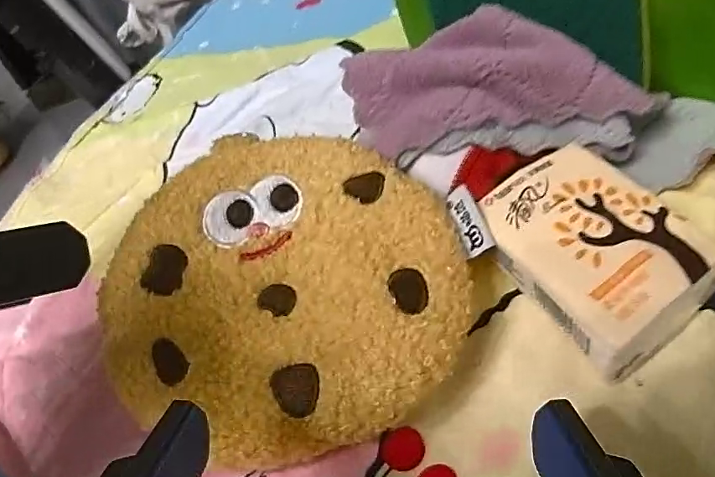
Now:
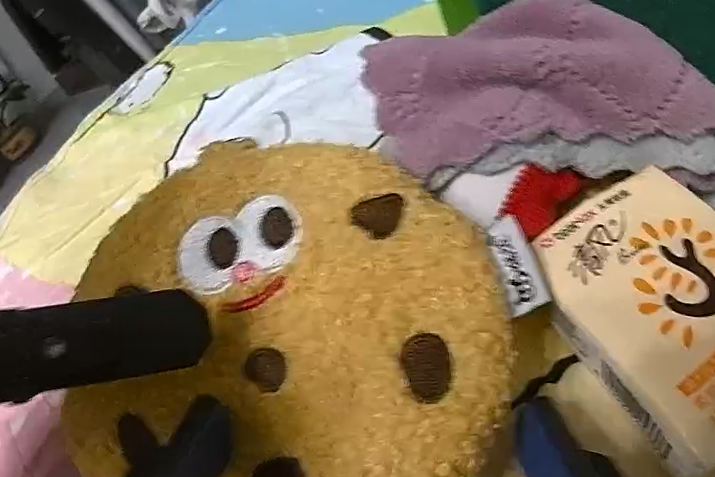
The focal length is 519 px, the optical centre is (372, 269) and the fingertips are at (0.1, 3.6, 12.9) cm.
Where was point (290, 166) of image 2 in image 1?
[292, 153]
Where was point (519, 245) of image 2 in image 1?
[469, 206]
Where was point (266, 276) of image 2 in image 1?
[277, 231]
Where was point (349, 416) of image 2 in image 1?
[353, 326]
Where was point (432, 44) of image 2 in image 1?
[397, 56]
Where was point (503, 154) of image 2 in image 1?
[454, 138]
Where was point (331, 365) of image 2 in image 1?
[336, 291]
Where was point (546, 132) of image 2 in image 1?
[487, 120]
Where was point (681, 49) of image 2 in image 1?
[595, 51]
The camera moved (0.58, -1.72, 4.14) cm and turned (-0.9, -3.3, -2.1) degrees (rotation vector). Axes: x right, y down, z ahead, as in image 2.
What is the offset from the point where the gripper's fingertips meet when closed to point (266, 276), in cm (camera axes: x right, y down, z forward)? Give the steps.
Match in image 1: (277, 231)
Lens distortion: small
Without the rotation = (277, 231) rotated by (0.9, 3.3, 2.1) degrees = (309, 220)
Disparity in y = 220 − 276 = -56 px
Pixels from centre = 220 − 269 = -49 px
Depth = (focal length × move down − pixels from centre × move ahead) ÷ disparity = (519 × (-1.72) − (-49) × 4.14) ÷ (-56) = (-892.68 − (-202.86)) ÷ (-56) = -689.82 ÷ (-56) = 12.3 cm
Right of the camera = (x − centre x) × depth ÷ focal length = (266 − 372) × 12.3 ÷ 519 = -2.5 cm
Down from the camera = (y − centre y) × depth ÷ focal length = (276 − 269) × 12.3 ÷ 519 = 0.2 cm
From the fingertips = (right, down, depth) − fingertips = (-2.5, 0.2, 12.3) − (0.1, 3.6, 12.9) = (-2.6, -3.4, -0.6) cm
Would closing now pinch that exact spot? no
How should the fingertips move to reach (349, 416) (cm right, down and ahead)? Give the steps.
Match in image 1: (353, 326)
Lens distortion: small
Without the rotation = (353, 326) rotated by (0.9, 3.3, 2.1) degrees = (381, 318)
Disparity in y = 318 − 416 = -98 px
Pixels from centre = 318 − 269 = 49 px
Depth = (focal length × move down − pixels from centre × move ahead) ÷ disparity = (519 × (-1.72) − 49 × 4.14) ÷ (-98) = (-892.68 − 202.86) ÷ (-98) = -1095.54 ÷ (-98) = 11.2 cm
Right of the camera = (x − centre x) × depth ÷ focal length = (349 − 372) × 11.2 ÷ 519 = -0.5 cm
Down from the camera = (y − centre y) × depth ÷ focal length = (416 − 269) × 11.2 ÷ 519 = 3.2 cm
From the fingertips = (right, down, depth) − fingertips = (-0.5, 3.2, 11.2) − (0.1, 3.6, 12.9) = (-0.6, -0.4, -1.7) cm
Would closing now pinch that exact spot? yes
